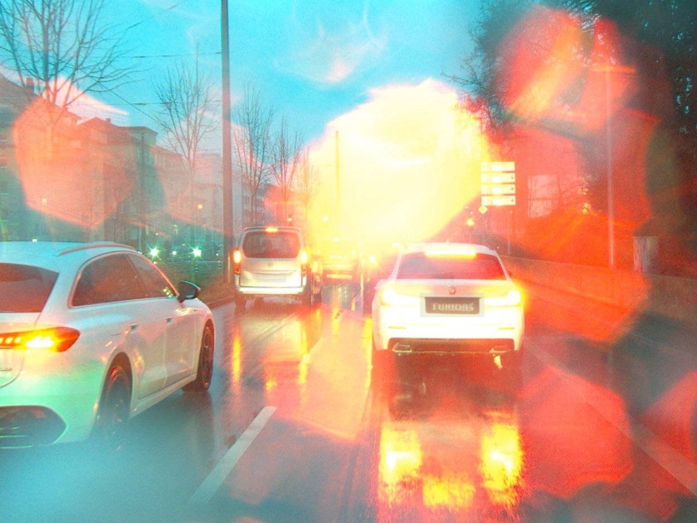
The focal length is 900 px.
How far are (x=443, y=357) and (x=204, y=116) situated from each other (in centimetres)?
1745

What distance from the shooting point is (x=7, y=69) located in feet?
50.0

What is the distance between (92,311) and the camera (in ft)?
20.4

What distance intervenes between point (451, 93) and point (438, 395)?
37767mm

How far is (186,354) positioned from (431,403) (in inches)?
116

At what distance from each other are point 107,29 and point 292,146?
3040 centimetres

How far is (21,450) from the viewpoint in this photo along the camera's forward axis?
17.3 ft

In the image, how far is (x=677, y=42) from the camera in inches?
787

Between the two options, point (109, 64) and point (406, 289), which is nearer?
point (406, 289)

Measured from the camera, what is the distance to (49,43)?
50.0 ft

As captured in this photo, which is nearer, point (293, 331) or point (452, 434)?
point (452, 434)

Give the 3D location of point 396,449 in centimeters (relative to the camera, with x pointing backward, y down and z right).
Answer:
(-985, 196, 53)

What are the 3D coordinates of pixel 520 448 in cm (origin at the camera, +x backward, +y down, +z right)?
(-983, 197, 190)

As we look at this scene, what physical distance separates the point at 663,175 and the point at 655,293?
2.72 meters

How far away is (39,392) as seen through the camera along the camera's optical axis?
5.39m

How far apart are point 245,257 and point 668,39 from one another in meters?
10.4

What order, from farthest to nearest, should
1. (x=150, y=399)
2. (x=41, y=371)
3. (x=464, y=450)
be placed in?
(x=464, y=450) → (x=150, y=399) → (x=41, y=371)

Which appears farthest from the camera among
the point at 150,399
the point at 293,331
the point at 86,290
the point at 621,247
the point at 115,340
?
the point at 621,247

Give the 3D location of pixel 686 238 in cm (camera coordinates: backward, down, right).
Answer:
(-1867, -46, 722)

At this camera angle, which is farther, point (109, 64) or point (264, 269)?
point (264, 269)

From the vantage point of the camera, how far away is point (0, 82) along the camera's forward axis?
599 inches

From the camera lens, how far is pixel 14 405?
5282mm

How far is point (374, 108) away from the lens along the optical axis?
46.6 meters
